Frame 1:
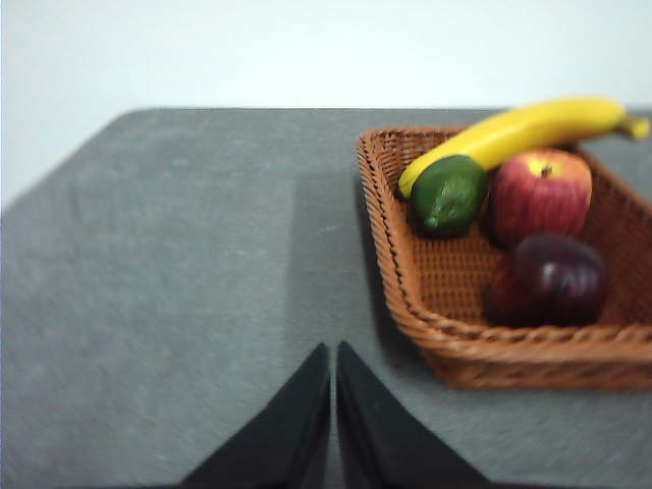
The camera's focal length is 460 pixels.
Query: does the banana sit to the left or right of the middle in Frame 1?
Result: Right
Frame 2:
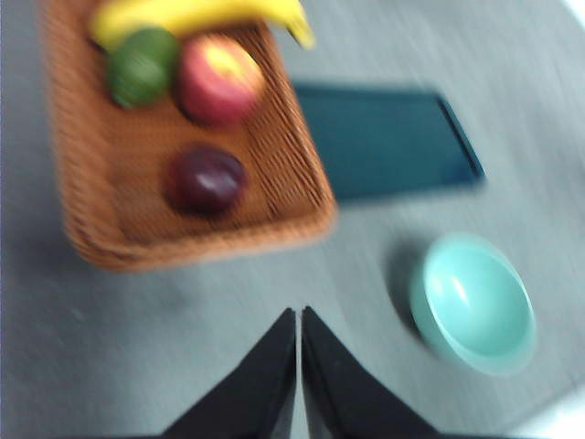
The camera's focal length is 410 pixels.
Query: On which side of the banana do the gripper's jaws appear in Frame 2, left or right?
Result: Right
